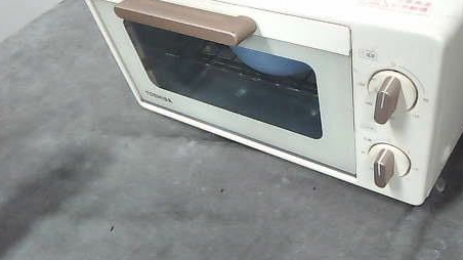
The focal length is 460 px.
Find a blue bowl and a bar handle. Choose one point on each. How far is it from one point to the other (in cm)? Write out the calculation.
Blue bowl: pixel (267, 63), depth ≈ 40.0 cm
Bar handle: pixel (210, 26), depth ≈ 36.5 cm
Offset in the image plane ≈ 5.0 cm
Depth offset = 40.0 - 36.5 = 3.5 cm
Distance = √(offset in the image plane² + depth offset²) = √(5.0² + 3.5²) = 6.1 cm
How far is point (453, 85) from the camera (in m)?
0.338
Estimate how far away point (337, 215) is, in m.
0.454
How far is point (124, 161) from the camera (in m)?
0.556
